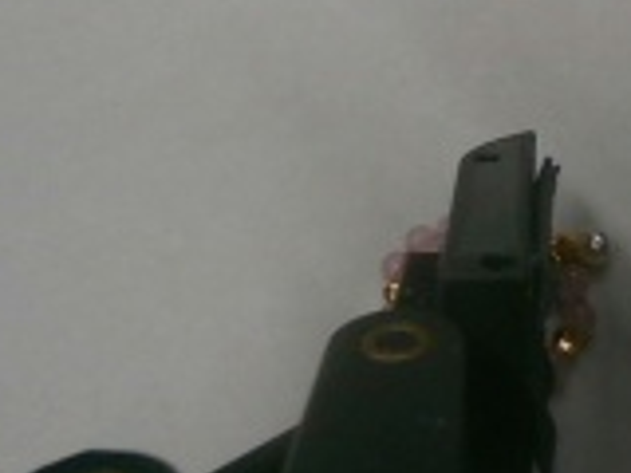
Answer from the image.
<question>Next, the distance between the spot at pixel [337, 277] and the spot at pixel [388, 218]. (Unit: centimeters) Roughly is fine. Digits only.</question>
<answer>1</answer>
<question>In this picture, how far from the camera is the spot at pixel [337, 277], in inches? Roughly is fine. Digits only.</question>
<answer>5</answer>
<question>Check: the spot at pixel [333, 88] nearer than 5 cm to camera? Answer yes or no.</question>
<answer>No.</answer>
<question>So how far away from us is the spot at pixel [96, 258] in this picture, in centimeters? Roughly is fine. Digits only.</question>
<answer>13</answer>
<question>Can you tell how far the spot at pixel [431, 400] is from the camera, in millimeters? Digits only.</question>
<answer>64</answer>
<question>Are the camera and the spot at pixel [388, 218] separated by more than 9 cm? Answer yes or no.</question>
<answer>Yes.</answer>
